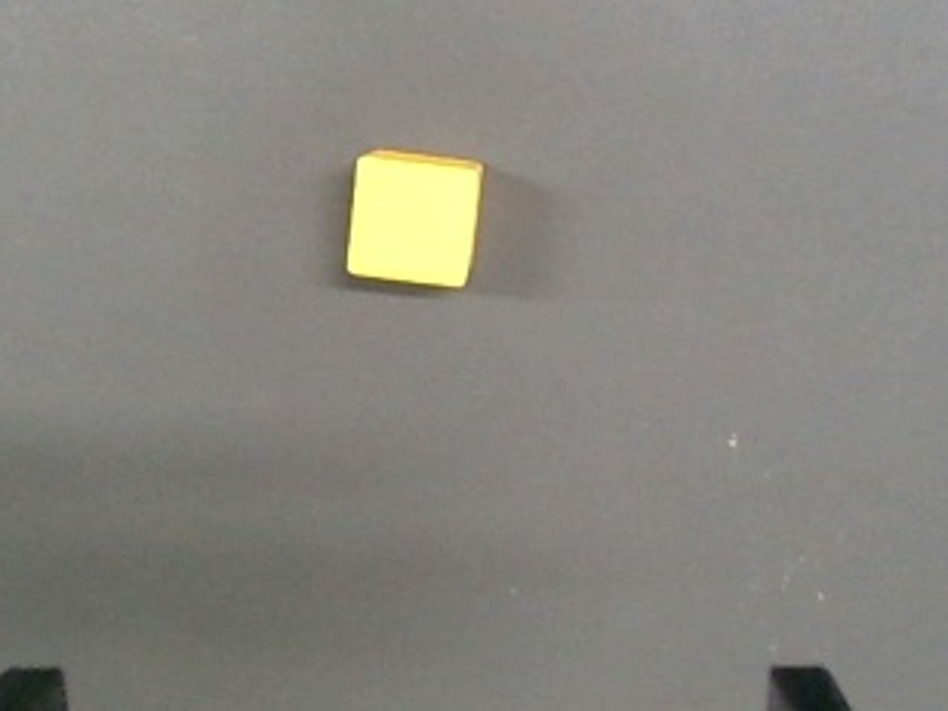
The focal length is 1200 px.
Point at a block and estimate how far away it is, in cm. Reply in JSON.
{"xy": [413, 223], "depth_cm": 50.2}
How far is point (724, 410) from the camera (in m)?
0.56
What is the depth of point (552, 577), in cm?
56.9
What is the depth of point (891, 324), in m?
0.55
